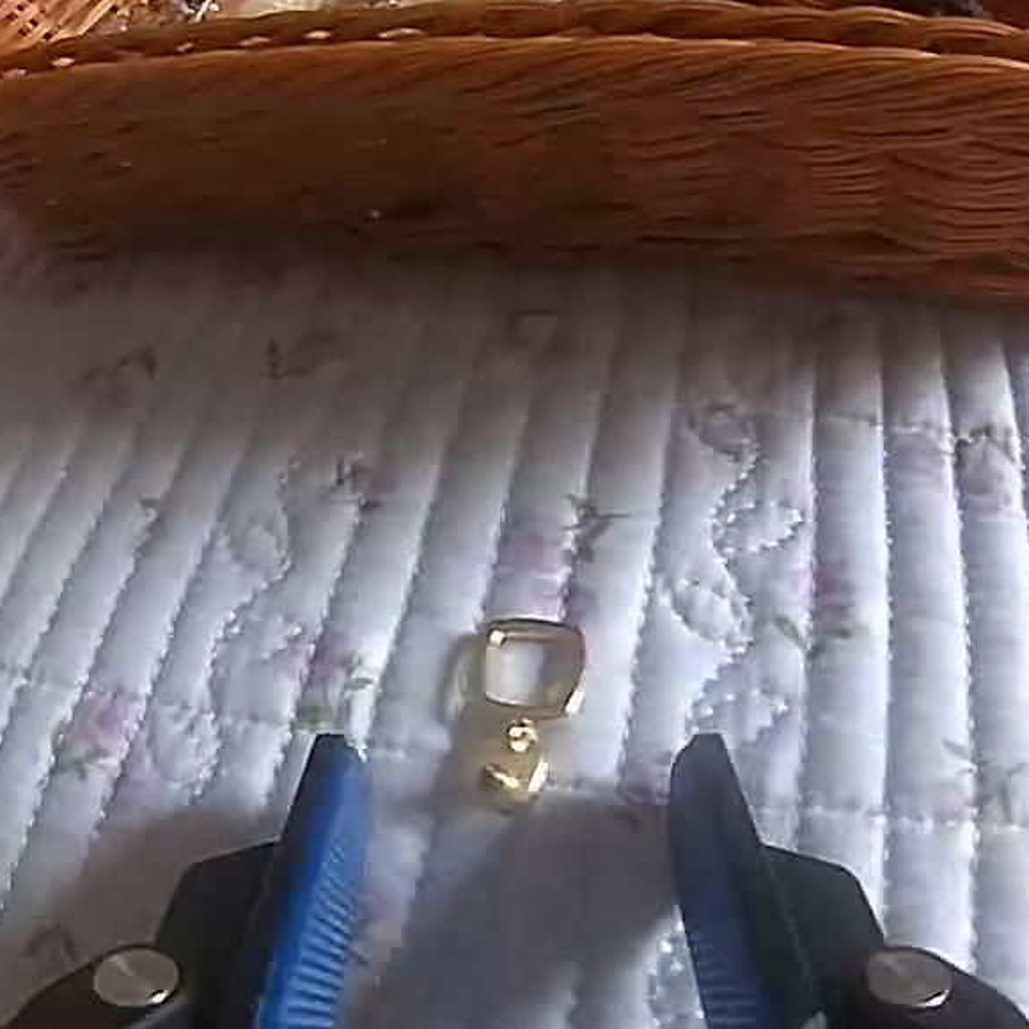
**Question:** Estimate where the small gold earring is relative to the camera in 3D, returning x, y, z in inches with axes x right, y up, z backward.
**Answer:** (0.0, -1.0, -5.4)

